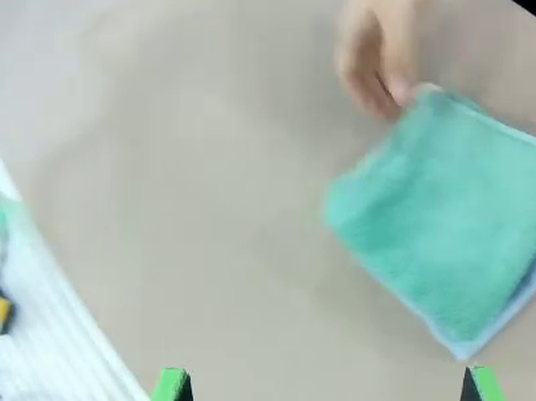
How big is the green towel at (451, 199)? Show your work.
Real span ≈ 16.1 cm
Endpoints: (385, 142), (529, 266)
Span in pixels = sqrt((529 - 385)^2 + (266 - 142)^2) = 190 px
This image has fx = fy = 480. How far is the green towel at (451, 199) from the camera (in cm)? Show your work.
Depth = focal length * real span / span in pixels = 480 * 16.1 / 190 = 40.7 cm
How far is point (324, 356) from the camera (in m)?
0.453
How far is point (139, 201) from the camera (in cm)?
53.4
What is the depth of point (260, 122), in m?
0.503
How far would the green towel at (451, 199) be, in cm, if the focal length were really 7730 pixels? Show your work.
Depth = focal length * real span / span in pixels = 7730 * 16.1 / 190 = 655.0 cm
